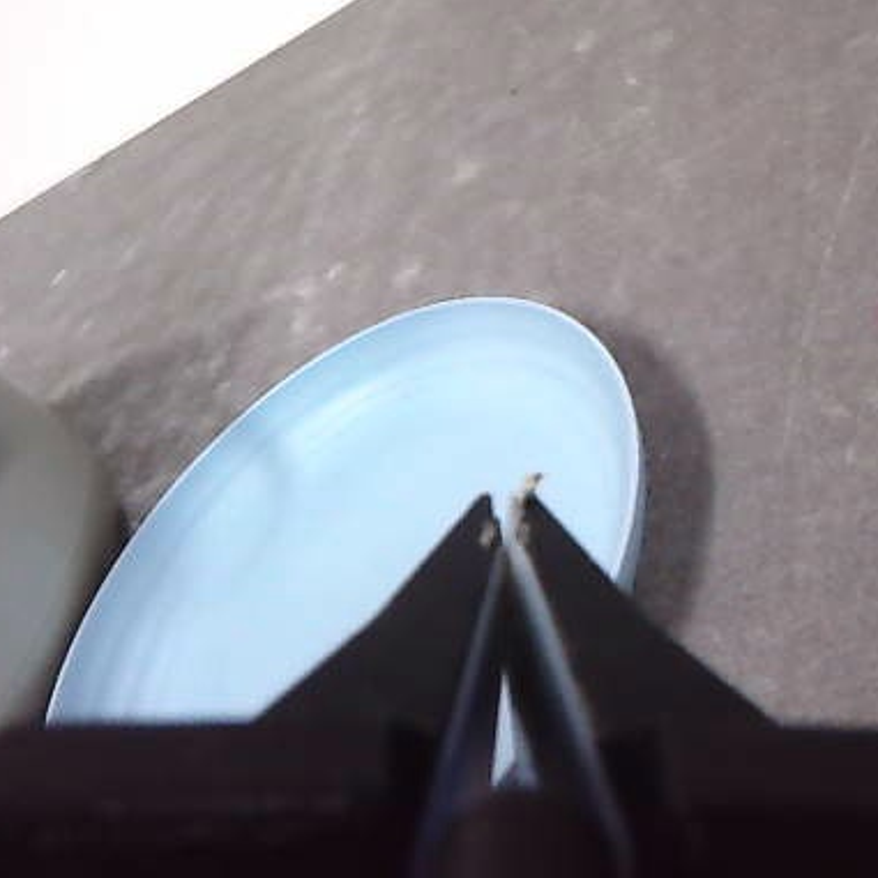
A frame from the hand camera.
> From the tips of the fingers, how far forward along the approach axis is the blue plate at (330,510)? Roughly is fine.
18 centimetres.
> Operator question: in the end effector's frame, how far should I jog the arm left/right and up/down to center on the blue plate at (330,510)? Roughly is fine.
Left 6 centimetres, down 11 centimetres.
